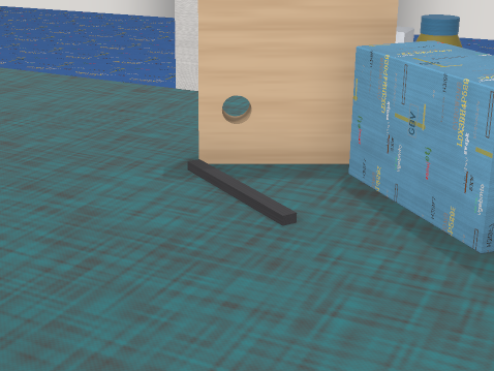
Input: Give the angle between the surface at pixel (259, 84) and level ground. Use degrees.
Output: 90 degrees
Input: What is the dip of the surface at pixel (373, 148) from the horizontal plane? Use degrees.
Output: 90 degrees
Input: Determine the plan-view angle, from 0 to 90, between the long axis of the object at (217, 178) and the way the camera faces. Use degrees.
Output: 33 degrees
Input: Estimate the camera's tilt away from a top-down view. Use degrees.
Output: 70 degrees
